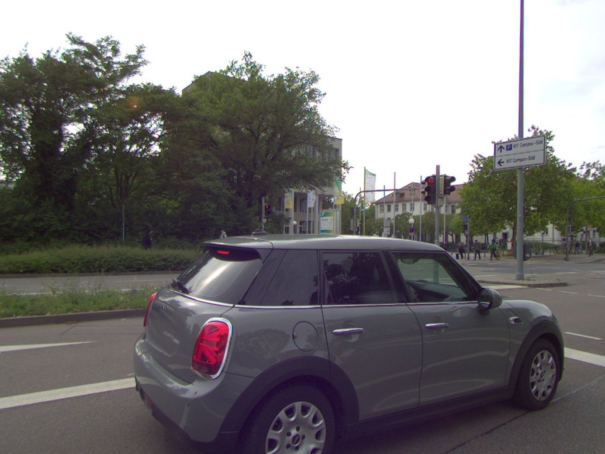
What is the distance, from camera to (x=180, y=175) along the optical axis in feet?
94.3

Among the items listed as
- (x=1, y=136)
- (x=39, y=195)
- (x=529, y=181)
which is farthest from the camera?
(x=529, y=181)

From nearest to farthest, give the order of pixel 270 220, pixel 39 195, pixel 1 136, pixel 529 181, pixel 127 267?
pixel 127 267 → pixel 1 136 → pixel 39 195 → pixel 270 220 → pixel 529 181

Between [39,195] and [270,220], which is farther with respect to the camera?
[270,220]

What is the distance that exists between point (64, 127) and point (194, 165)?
33.4ft

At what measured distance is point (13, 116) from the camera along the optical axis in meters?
21.9

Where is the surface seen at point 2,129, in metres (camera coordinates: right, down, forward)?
(-15.86, -4.97, 21.33)

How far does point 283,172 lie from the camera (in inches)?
1346

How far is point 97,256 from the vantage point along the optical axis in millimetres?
16278

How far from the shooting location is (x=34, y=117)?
842 inches

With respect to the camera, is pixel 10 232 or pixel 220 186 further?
pixel 220 186

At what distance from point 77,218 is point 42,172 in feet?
10.6

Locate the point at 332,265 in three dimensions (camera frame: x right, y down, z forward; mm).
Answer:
(262, 343, 3919)

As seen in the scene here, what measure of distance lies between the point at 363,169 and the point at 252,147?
69.2ft

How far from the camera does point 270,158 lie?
122ft

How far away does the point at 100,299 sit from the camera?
700 centimetres

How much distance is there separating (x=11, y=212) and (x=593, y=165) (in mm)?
72430

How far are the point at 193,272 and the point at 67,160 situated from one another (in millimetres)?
22187

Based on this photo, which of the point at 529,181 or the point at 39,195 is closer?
the point at 39,195

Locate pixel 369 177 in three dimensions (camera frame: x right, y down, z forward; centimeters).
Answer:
(794, -575, 5212)

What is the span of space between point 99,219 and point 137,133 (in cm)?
632

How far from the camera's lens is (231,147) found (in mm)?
31220

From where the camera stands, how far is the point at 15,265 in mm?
14883
